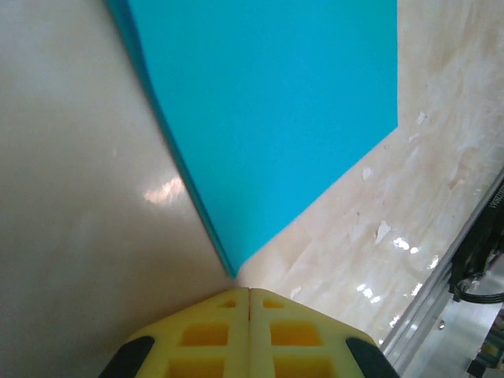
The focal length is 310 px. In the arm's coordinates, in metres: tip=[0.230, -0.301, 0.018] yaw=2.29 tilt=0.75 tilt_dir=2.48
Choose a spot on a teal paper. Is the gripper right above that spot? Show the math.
Teal paper: at (272, 94)
Spot straight below the gripper: (241, 298)
Error right in the picture ~ 0.008 m
Error up in the picture ~ 0.061 m
Picture right, in the arm's axes = (cos(yaw), sin(yaw)) = (cos(2.29), sin(2.29)) = (-0.659, 0.752)
Picture up, in the arm's axes = (-sin(yaw), cos(yaw)) = (-0.752, -0.659)
Move = error right * picture right + error up * picture up = 0.008 * (-0.659, 0.752) + 0.061 * (-0.752, -0.659) = (-0.051, -0.034) m
Target = tip + move = (0.230, -0.301) + (-0.051, -0.034) = (0.179, -0.335) m
Length of the move = sqrt((-0.051)**2 + (-0.034)**2) = 0.061 m
Lined up (within 0.02 m)? 0.061 >= 0.02, so no
